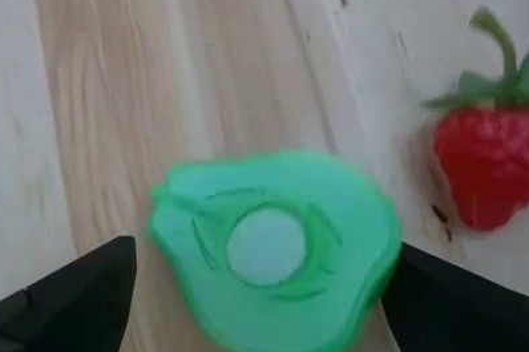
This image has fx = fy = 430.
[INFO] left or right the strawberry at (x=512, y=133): right
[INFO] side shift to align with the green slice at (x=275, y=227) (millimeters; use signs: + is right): +2
